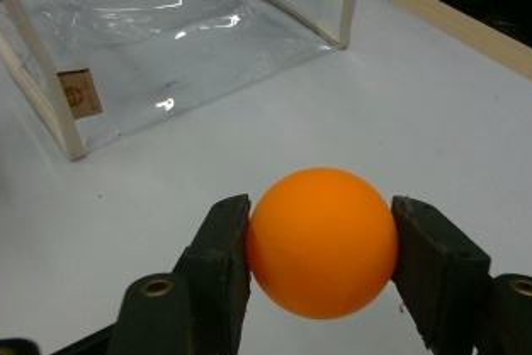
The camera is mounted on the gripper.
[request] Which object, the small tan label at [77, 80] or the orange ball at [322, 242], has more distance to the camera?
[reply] I think the small tan label.
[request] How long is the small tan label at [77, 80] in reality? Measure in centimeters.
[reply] 2.7 cm.
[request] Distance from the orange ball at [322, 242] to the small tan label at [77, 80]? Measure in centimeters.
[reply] ~20.3 cm
